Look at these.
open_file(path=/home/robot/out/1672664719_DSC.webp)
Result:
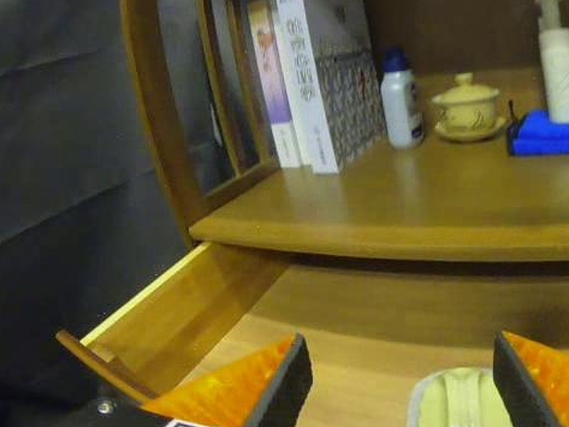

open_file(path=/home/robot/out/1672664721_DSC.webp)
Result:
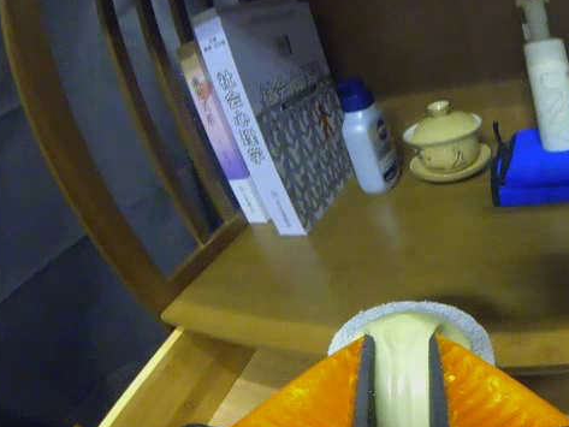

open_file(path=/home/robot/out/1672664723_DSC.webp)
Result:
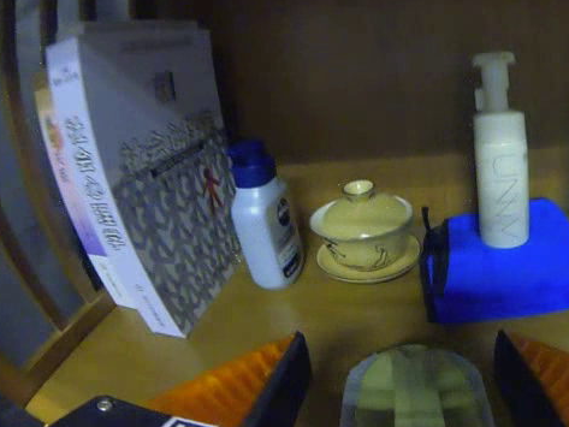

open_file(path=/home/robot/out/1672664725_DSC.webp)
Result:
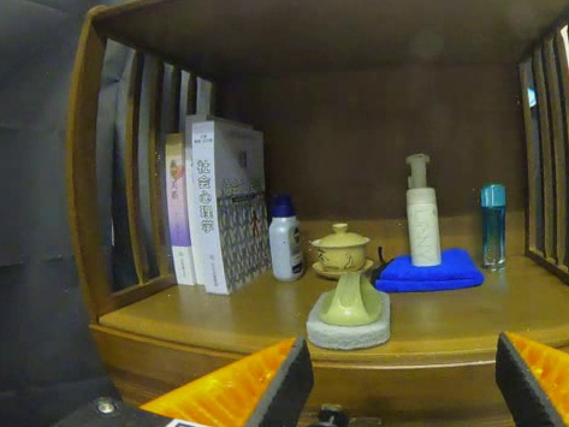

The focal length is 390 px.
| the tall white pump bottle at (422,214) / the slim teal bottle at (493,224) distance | 4.0in |
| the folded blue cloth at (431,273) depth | 18.2in |
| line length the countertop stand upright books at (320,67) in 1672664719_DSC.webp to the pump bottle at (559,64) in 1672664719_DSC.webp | 10.7in |
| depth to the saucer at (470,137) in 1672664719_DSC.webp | 15.6in |
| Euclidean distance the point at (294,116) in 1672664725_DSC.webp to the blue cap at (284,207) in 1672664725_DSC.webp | 8.2in |
